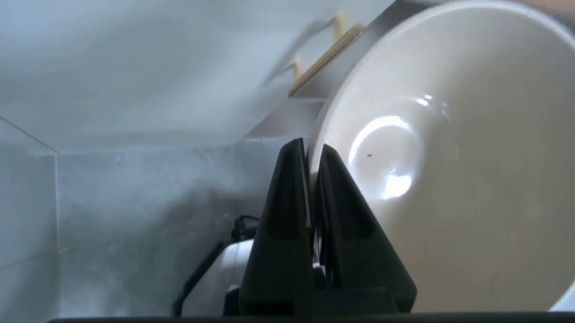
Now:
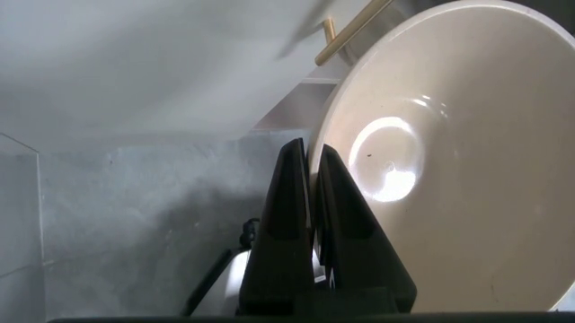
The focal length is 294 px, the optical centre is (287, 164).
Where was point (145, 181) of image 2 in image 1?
[149, 181]
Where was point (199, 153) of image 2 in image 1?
[198, 157]
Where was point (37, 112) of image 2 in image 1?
[68, 124]
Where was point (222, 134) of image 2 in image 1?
[218, 140]
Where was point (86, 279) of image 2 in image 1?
[95, 266]
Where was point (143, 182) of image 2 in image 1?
[147, 181]
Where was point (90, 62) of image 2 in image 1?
[116, 92]
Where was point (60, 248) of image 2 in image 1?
[73, 237]
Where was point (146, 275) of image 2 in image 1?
[148, 265]
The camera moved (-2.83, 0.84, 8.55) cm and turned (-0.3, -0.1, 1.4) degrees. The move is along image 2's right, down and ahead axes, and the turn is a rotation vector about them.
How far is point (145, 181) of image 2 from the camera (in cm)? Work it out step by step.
Match in image 1: (149, 181)
Lens distortion: small
Without the rotation = (149, 181) rotated by (0.3, 0.1, -1.4) degrees = (150, 183)
Parallax in x = 150 - 145 = 5 px, too small to triangulate
Depth ≈ 70.4 cm
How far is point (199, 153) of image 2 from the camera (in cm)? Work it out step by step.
Match in image 1: (198, 157)
Lens distortion: small
Without the rotation = (198, 157) rotated by (0.3, 0.1, -1.4) degrees = (198, 158)
Parallax in y = 158 - 153 = 5 px, too small to triangulate
Depth ≈ 76.4 cm
